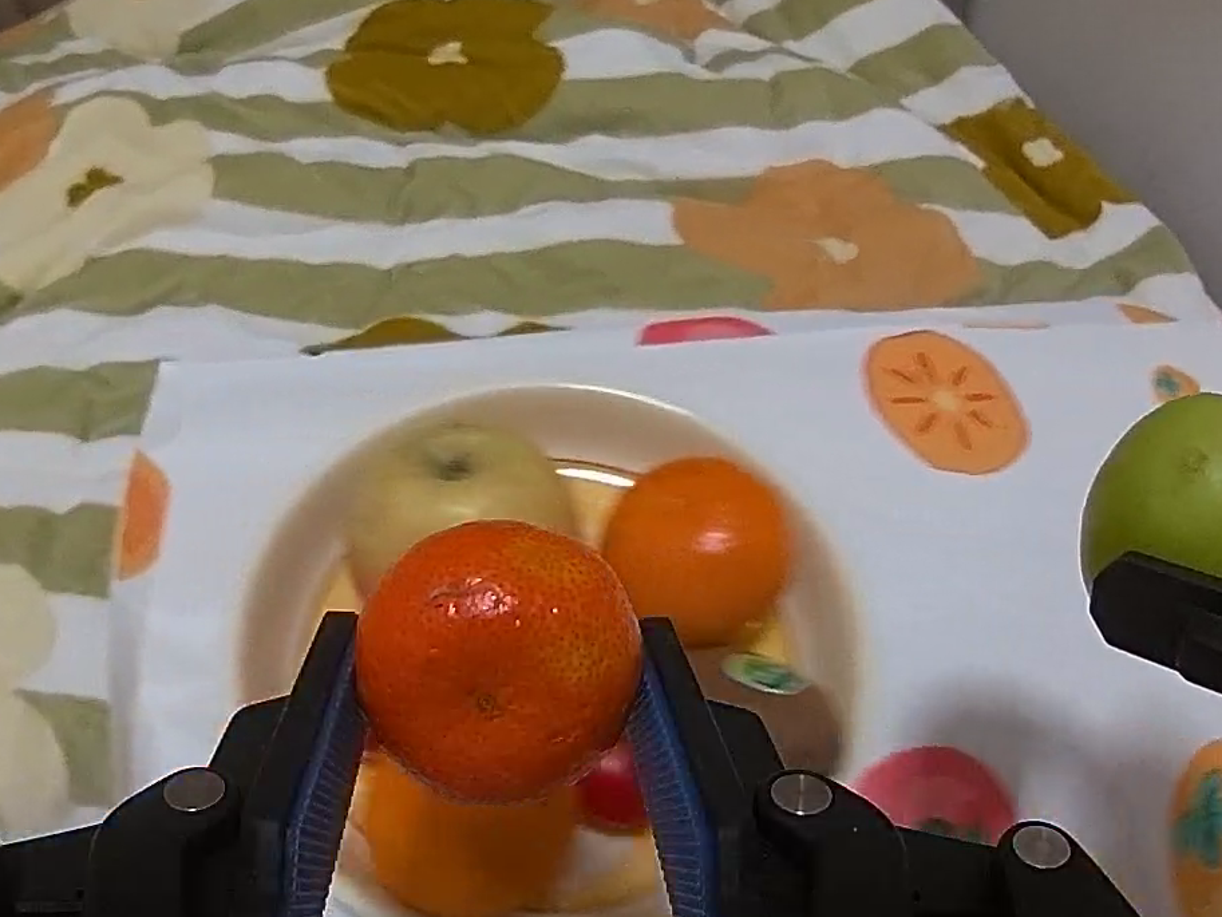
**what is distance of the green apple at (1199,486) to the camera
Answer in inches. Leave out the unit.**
4.4

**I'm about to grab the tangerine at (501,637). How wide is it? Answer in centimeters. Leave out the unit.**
3.7

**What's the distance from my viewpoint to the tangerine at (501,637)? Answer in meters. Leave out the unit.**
0.099

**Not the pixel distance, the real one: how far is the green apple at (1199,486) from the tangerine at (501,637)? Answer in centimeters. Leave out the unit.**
13.0

